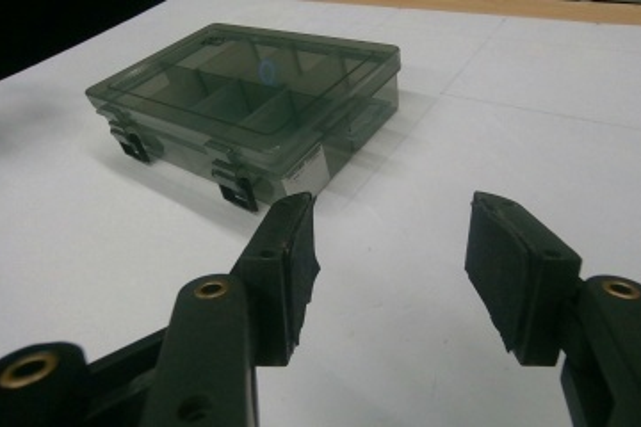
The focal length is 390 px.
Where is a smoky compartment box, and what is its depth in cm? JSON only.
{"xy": [273, 136], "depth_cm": 20.3}
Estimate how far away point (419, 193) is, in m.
0.230
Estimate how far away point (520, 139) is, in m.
0.251
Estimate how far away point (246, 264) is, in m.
0.075
